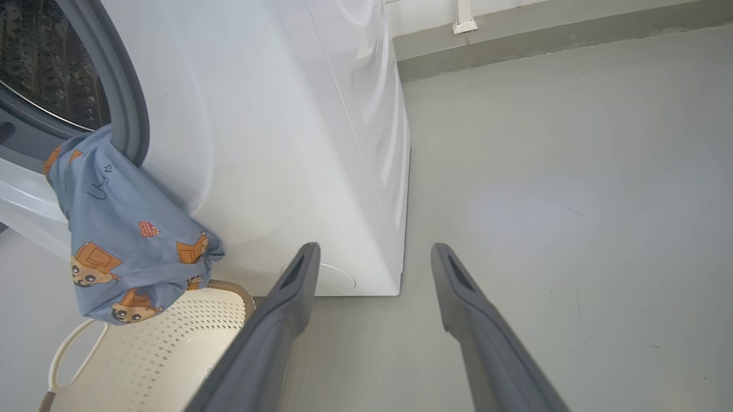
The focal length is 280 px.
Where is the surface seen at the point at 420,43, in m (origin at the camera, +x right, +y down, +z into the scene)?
(0.172, -0.493, 0.864)

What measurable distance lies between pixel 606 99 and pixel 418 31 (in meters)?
0.60

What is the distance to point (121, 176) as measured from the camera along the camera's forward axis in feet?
0.94

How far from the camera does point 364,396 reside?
14.18 inches

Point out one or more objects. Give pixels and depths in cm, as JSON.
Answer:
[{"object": "washing machine", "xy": [275, 143], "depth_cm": 22.6}, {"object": "round cap", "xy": [337, 281], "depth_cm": 40.3}]

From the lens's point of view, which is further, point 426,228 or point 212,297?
point 426,228

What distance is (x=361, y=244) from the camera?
323 millimetres

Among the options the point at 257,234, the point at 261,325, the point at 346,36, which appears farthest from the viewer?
the point at 257,234

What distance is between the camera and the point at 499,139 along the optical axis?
0.59 meters

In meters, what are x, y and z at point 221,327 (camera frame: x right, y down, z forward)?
(-0.253, 0.221, 0.489)

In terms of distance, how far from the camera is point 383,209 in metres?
0.36

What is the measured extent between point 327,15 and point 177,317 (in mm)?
517

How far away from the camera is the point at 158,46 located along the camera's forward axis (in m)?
0.19

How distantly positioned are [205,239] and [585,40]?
97.6 centimetres

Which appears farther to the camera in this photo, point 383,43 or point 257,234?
point 383,43

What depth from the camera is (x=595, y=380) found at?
11.82 inches

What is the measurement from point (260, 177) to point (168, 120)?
9.2 centimetres

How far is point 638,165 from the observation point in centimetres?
45.1
